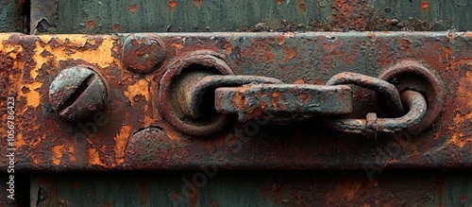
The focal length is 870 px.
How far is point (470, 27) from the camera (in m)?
0.498
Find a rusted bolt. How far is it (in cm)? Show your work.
Position in the image: (77, 94)
Edges: (51, 102), (105, 85)
Apparent size = sqrt((105 - 51)^2 + (102 - 85)^2) = 57 px
Real size ≈ 3.1 cm
Depth = focal length * real size / apparent size = 870 * 3.1 / 57 = 47.3 cm
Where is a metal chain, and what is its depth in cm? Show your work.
Position in the image: (334, 123)
Edges: (191, 89), (425, 110)
Apparent size = sqrt((425 - 191)^2 + (110 - 89)^2) = 235 px
Real size ≈ 12.3 cm
Depth = focal length * real size / apparent size = 870 * 12.3 / 235 = 45.5 cm
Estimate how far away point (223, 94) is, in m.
0.446
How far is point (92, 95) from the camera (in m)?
0.469
